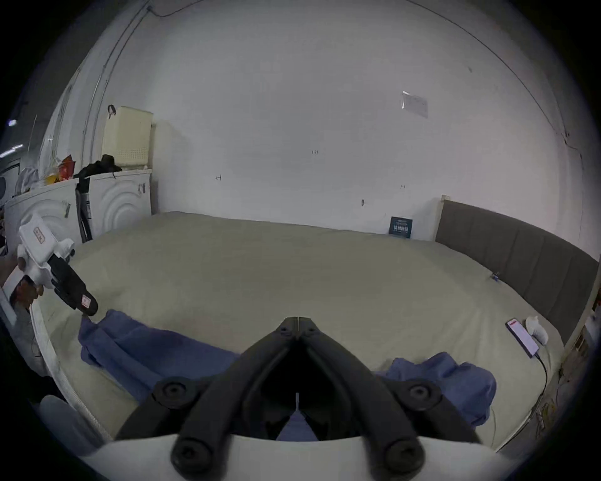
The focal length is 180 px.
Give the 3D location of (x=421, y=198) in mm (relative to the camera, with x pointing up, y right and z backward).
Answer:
(294, 844, -1033)

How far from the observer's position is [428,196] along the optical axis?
1.019 meters

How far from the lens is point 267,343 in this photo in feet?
0.261

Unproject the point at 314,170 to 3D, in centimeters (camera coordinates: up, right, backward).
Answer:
(43.4, 8.8, -104.2)

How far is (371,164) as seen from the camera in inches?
39.52

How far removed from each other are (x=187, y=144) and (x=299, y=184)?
90.7cm

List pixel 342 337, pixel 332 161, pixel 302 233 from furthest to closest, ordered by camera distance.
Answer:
pixel 332 161 → pixel 302 233 → pixel 342 337

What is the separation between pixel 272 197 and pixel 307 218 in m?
0.259

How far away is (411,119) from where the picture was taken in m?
0.873

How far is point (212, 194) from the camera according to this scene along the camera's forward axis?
1124 millimetres

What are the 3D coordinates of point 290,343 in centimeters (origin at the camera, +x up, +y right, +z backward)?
(-5.2, -0.5, -8.0)

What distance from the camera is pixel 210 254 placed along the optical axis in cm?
55.0

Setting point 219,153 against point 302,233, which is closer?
point 302,233

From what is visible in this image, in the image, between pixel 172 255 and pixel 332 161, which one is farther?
pixel 332 161

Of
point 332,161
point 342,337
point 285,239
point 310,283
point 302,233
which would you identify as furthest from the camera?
point 332,161

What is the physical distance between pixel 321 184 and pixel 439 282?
0.839 meters

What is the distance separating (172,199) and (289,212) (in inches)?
37.22

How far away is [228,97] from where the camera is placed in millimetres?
904

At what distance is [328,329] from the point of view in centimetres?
30.5

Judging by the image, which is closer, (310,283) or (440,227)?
(310,283)

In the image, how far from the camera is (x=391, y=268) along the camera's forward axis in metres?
0.577

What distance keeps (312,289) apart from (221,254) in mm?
334

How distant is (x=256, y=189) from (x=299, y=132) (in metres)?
0.454
